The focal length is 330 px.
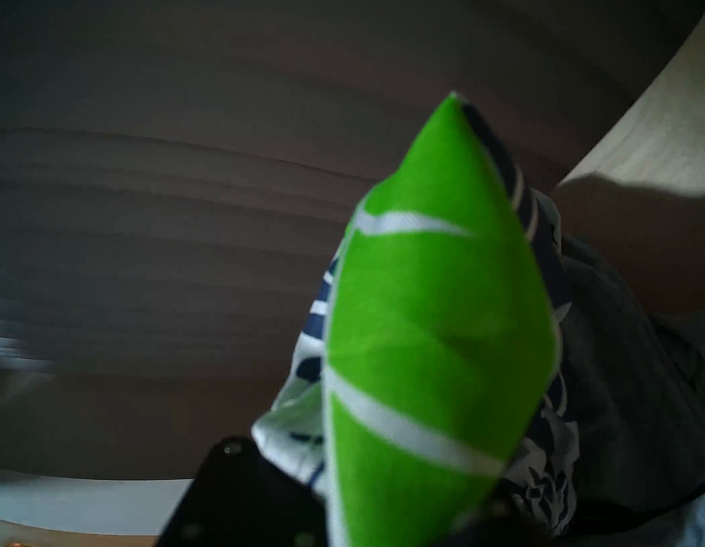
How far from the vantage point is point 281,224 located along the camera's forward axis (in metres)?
0.945

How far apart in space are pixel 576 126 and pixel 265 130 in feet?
2.580

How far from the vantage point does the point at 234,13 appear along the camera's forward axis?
51.8 centimetres

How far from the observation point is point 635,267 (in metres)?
0.169

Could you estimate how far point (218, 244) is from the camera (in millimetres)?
973

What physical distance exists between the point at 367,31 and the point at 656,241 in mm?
618

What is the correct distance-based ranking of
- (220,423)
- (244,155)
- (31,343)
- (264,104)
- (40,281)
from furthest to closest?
(220,423) → (31,343) → (40,281) → (244,155) → (264,104)

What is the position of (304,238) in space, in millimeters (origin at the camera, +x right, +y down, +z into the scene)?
(-146, -109, 1003)

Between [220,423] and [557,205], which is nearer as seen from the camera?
[557,205]

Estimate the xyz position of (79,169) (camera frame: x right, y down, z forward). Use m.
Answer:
(-0.657, -0.258, 0.691)

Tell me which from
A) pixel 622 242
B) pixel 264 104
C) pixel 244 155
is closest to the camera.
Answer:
pixel 622 242

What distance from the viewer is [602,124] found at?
78.3cm

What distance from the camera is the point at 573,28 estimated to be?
1.886 feet

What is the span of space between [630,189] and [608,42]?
741 millimetres

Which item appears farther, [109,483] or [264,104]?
[109,483]

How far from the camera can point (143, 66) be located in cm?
55.6

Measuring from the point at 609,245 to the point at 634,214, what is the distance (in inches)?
0.95

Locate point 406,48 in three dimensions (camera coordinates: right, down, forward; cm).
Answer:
(10.6, -44.2, 61.0)

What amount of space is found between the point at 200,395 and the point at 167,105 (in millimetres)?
1746

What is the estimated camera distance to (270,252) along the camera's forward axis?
103.3 centimetres

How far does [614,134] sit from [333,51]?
0.572 m

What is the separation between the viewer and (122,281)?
3.404 ft
